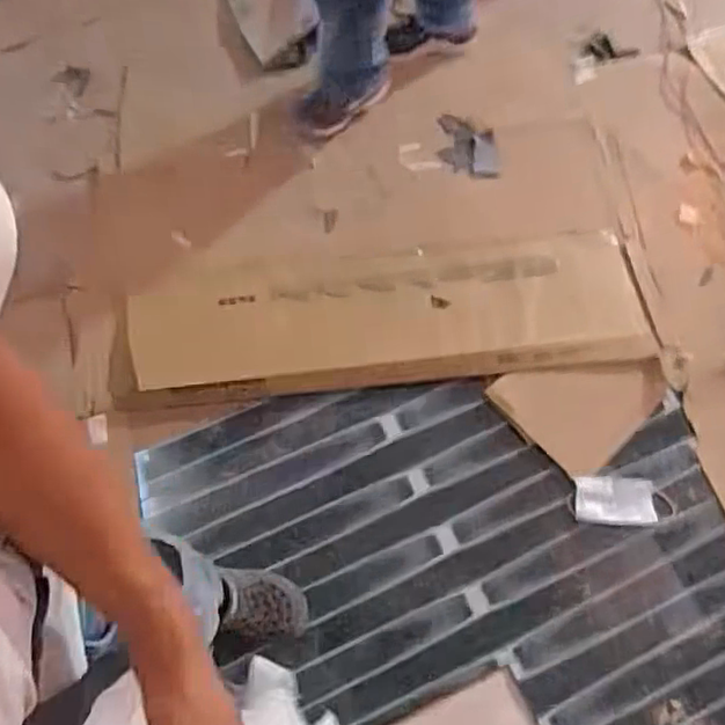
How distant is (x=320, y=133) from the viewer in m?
1.786

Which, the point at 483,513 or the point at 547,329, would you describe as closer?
the point at 483,513

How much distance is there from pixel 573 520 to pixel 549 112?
1032 millimetres

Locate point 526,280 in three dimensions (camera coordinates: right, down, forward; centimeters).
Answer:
(38.2, -19.0, 165.4)

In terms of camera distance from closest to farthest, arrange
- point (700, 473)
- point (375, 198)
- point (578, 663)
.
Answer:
point (578, 663), point (700, 473), point (375, 198)

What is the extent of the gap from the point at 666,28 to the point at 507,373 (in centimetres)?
111.4

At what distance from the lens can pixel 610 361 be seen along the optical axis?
1.611m

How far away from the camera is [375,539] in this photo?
1.471 meters

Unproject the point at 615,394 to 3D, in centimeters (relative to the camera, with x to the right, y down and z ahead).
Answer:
(56.4, 7.1, 158.3)

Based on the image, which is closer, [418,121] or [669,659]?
[669,659]

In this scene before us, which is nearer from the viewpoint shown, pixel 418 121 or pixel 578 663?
pixel 578 663

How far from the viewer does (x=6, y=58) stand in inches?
74.11

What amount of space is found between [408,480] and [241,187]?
83.4 centimetres

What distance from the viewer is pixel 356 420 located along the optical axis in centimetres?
155.7

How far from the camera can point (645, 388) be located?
1588mm

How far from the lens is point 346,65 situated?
1805 millimetres

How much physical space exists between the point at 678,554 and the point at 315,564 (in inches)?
29.62

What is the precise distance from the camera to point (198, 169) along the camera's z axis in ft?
5.805

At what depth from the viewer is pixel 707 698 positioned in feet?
4.539

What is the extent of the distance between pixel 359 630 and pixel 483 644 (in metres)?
0.253

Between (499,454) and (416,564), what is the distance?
0.961ft

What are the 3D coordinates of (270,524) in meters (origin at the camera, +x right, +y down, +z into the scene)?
(-0.192, 0.337, 1.483)

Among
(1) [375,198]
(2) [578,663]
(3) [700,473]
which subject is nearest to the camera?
(2) [578,663]
